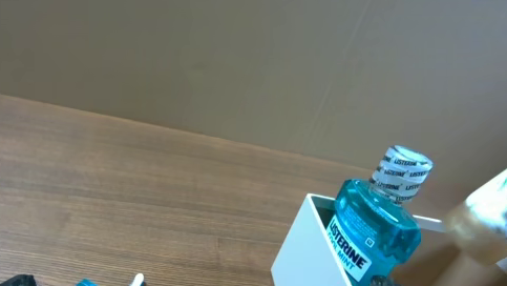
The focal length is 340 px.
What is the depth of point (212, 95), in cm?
58.3
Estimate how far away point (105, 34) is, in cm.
52.7
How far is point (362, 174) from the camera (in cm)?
64.4
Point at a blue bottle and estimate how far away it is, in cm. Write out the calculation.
Location: (374, 229)
Opposite edges: (347, 181), (413, 249)
Apparent span = sqrt((413 - 347)^2 + (249 - 181)^2) = 95 px
Physical span ≈ 7.0 cm
Depth = focal length * physical span / apparent span = 340 * 7.0 / 95 = 25.1 cm
